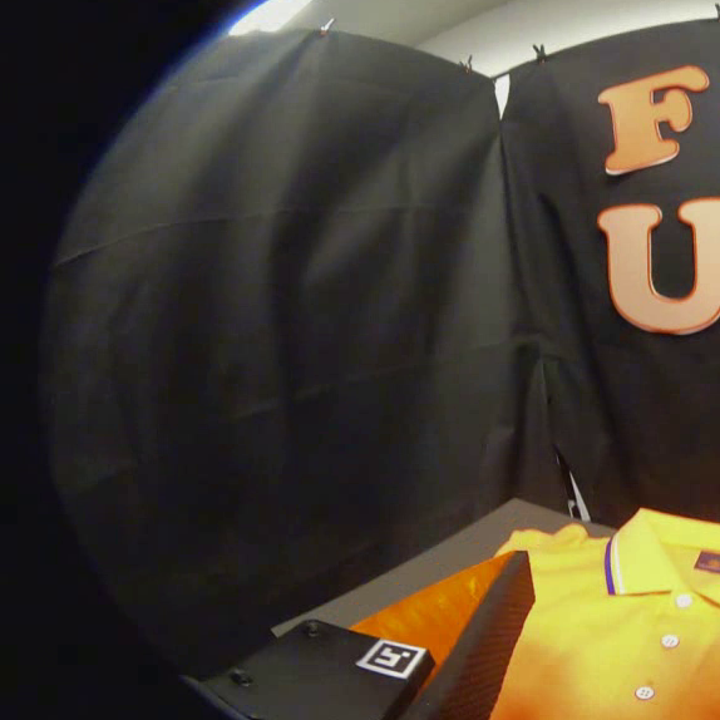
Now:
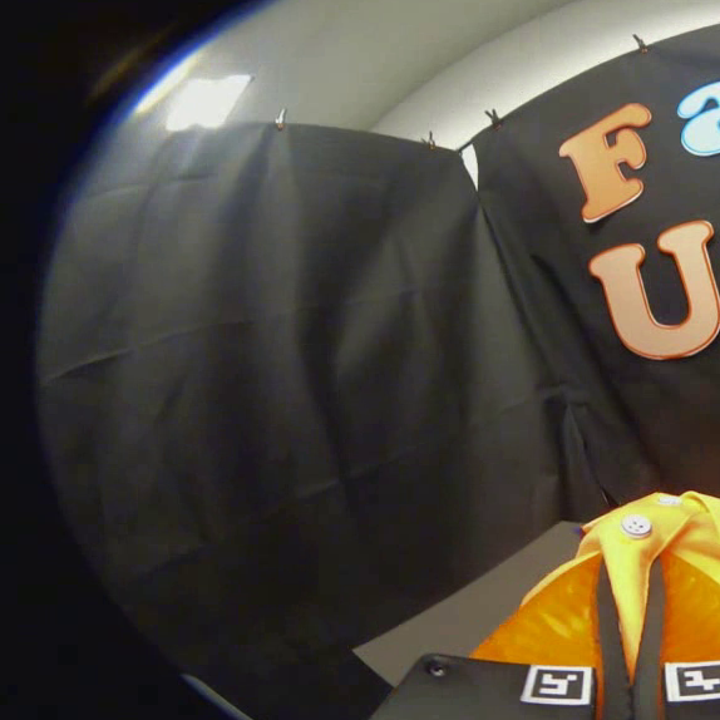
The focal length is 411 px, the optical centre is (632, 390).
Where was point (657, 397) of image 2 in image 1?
[636, 368]
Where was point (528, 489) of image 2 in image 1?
[481, 438]
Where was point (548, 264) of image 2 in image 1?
[555, 206]
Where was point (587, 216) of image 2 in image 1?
[610, 167]
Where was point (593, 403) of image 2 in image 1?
[564, 361]
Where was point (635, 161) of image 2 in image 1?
[678, 123]
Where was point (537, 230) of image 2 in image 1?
[552, 169]
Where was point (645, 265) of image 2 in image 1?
[658, 230]
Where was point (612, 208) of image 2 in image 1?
[639, 165]
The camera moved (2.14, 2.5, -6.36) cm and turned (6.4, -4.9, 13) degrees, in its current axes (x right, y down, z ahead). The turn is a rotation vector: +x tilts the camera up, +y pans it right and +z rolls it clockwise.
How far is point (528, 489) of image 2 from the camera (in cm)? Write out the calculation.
Same point in image 1: (481, 438)
Lens distortion: too large to triangulate
Estimated depth ~ 108.9 cm
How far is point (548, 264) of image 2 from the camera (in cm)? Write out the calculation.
Same point in image 1: (555, 206)
Lens distortion: too large to triangulate
Estimated depth ~ 116.7 cm
